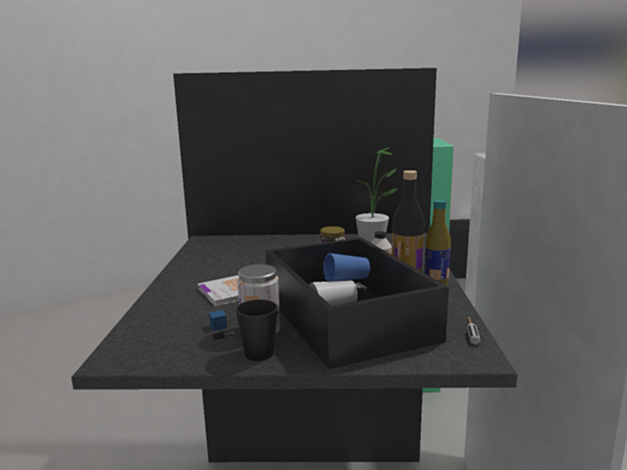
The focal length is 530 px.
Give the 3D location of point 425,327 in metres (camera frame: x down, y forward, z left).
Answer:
(0.182, 1.052, -0.221)

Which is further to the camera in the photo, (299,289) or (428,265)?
(428,265)

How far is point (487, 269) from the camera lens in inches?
69.38

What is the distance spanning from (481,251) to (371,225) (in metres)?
0.451

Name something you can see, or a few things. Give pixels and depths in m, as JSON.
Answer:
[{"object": "screwdriver", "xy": [472, 333], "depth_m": 1.073}, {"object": "bottle", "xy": [438, 245], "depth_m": 1.281}, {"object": "block", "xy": [218, 320], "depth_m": 1.151}, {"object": "cup", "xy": [336, 291], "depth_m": 1.199}]

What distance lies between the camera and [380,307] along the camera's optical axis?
99.9cm

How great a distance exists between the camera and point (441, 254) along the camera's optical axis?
1288mm

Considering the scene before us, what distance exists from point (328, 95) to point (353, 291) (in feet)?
2.490

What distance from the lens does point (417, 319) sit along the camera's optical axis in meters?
1.040

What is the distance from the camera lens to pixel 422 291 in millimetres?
1033

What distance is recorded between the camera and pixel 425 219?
1820 mm

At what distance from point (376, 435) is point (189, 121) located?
1.364 meters

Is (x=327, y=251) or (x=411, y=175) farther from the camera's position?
(x=327, y=251)

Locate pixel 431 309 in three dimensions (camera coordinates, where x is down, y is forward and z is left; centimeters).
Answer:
(14.7, 104.7, -23.2)

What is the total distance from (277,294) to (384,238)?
1.365 feet

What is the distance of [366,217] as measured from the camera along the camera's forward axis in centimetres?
168.8

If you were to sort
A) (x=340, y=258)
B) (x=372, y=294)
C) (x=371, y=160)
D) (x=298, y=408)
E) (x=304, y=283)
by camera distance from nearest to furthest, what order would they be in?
(x=304, y=283), (x=340, y=258), (x=372, y=294), (x=371, y=160), (x=298, y=408)

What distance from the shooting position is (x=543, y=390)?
1315 mm
